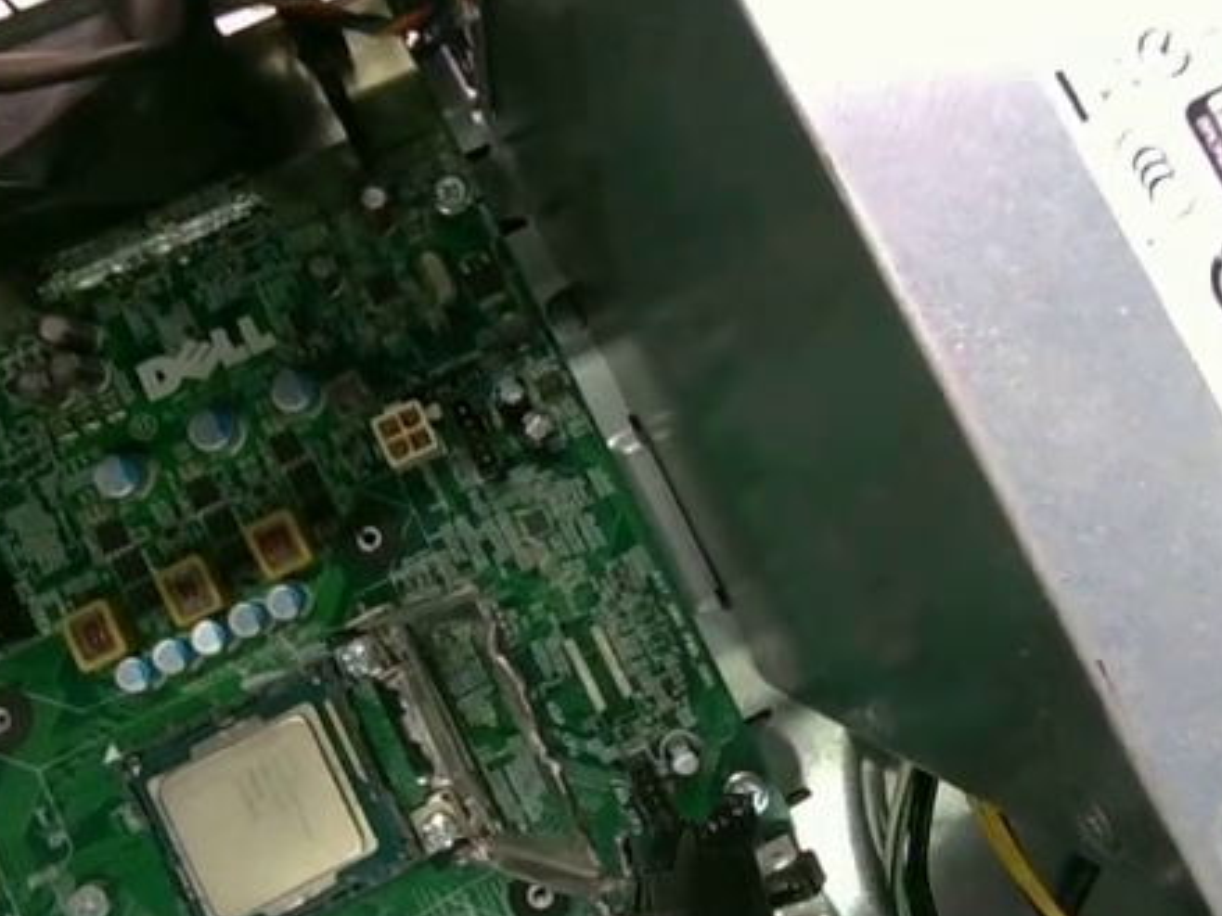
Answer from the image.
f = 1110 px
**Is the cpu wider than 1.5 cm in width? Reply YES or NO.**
YES

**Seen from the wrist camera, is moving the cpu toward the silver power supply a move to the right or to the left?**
right

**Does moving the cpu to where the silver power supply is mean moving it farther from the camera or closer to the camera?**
closer

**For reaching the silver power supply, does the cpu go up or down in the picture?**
up

